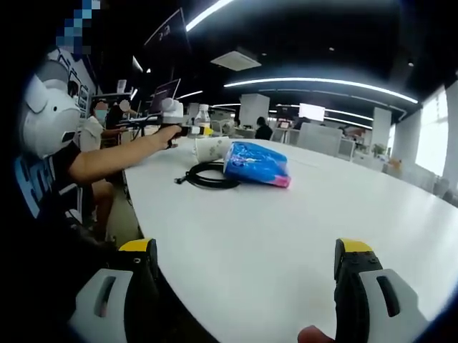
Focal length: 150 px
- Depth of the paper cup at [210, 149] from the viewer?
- Close to 360 mm.
